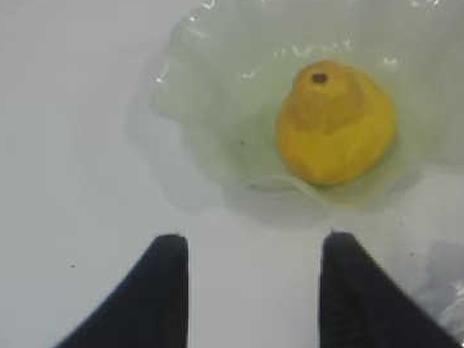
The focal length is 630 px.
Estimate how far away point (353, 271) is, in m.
0.10
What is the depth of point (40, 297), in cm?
36.6
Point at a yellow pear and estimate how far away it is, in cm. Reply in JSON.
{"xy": [336, 115], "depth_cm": 34.8}
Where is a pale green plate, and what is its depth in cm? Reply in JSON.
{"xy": [385, 22], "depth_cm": 45.6}
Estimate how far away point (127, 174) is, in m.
0.42
